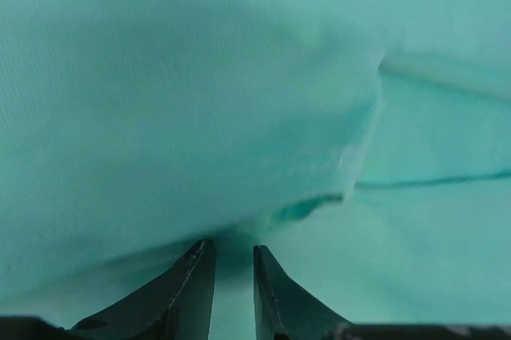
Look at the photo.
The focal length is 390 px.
My fingers vs the teal cloth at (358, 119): how far apart, left to right?
0.047 m right.
Compute the distance along the gripper's forward axis from the finger tips to the teal cloth.
Looks like 0.038 m.
